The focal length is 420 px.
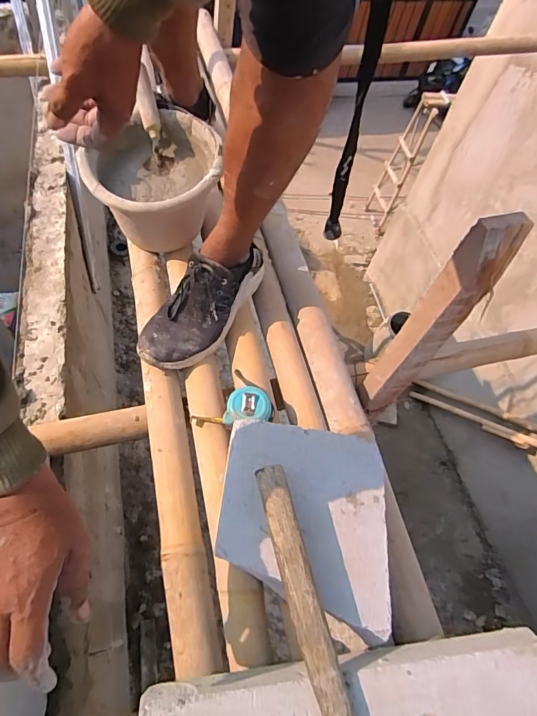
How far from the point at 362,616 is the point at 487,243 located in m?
0.420

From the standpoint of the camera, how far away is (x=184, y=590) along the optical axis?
1.699 feet

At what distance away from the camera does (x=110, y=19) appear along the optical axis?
1.066ft

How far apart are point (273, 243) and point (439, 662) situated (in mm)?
687

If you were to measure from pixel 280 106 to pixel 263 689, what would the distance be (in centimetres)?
60.5

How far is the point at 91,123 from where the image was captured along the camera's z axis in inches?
16.78

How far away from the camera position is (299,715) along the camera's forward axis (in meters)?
0.408

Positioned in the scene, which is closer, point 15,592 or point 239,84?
point 15,592

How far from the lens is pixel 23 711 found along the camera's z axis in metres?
0.428

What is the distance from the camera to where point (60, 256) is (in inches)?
36.07

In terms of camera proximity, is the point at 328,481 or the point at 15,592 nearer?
the point at 15,592

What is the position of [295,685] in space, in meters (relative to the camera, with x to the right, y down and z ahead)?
(0.023, 0.321, 0.418)

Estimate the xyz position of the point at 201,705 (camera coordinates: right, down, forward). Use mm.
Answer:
(-67, 332, 397)

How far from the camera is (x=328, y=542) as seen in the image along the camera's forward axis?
510mm

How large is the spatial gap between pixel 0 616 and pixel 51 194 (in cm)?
102.5

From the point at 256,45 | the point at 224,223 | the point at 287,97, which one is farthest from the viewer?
the point at 224,223

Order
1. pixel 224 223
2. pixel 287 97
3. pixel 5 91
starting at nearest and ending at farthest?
pixel 287 97 → pixel 224 223 → pixel 5 91

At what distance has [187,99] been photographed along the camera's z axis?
2.936 feet

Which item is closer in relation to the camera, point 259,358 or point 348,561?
point 348,561

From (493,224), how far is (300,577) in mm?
414

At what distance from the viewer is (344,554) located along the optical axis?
1.656ft

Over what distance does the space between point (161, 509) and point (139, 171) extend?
597 millimetres

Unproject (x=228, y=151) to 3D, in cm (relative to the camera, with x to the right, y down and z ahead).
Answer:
(-5.5, -26.3, 53.1)
